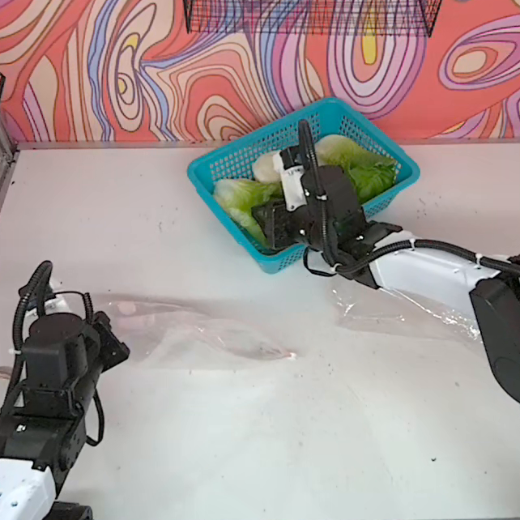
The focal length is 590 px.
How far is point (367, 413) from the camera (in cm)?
88.4
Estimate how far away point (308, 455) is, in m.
0.842
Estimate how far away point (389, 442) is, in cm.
85.1
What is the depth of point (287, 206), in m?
0.871
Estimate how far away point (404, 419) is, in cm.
87.3
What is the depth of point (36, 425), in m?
0.598
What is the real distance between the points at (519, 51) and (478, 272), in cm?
67.1
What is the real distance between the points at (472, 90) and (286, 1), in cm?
41.3
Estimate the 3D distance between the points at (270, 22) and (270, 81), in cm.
12.9
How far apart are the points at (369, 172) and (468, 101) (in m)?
0.313
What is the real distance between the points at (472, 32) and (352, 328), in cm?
57.3
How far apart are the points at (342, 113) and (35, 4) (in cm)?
58.7
